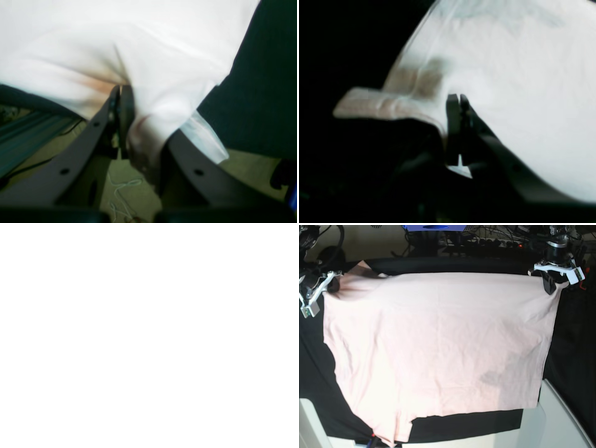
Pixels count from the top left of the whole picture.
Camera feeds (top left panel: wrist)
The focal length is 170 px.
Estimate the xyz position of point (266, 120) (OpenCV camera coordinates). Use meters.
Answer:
(0.125, 0.009, 0.195)

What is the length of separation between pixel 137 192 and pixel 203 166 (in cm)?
120.8

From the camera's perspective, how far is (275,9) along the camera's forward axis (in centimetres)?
16.0

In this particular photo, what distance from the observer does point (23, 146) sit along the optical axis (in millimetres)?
299

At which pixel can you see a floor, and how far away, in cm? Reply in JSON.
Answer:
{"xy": [131, 185], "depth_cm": 113.5}

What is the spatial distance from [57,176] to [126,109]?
52 millimetres

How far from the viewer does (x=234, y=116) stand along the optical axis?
196mm

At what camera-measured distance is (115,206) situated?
1207 mm

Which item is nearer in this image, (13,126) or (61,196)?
(61,196)

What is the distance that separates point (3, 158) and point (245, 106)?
1.199ft

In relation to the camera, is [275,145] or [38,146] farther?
[38,146]

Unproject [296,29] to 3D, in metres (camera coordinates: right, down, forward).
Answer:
(0.132, -0.073, 0.164)

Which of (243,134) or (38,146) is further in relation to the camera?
(38,146)

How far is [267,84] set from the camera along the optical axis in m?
0.182

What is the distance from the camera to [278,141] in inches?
7.92

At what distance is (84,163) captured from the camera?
63 mm

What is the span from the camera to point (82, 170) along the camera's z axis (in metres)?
0.060

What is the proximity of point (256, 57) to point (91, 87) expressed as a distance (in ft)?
0.525
